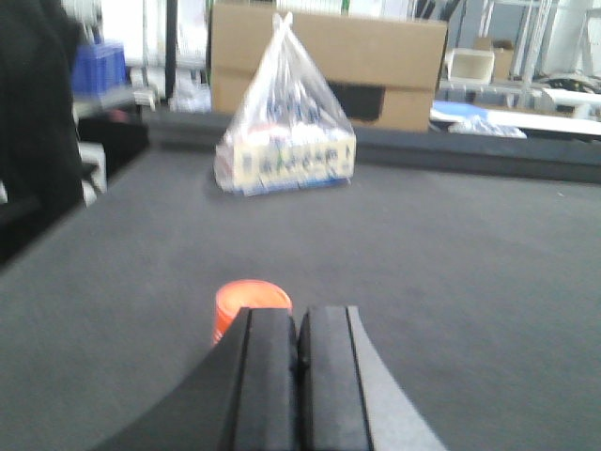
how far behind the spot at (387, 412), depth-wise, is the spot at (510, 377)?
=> The depth of the spot at (510, 377) minus the depth of the spot at (387, 412) comes out to 27.4 cm.
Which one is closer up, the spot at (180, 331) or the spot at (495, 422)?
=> Comparing the spot at (180, 331) and the spot at (495, 422), the smaller distance from the camera belongs to the spot at (495, 422).
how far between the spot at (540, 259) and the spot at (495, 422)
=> A straight line from the spot at (540, 259) to the spot at (495, 422) would be 32.5 cm long.
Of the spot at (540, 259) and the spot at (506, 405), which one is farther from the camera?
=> For the spot at (506, 405) versus the spot at (540, 259), the deeper object is the spot at (540, 259).
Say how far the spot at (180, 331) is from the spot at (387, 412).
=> Straight-line distance, the spot at (180, 331) to the spot at (387, 412): 32.0 cm.
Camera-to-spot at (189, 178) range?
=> The camera's distance to the spot at (189, 178) comes out to 74.4 cm.
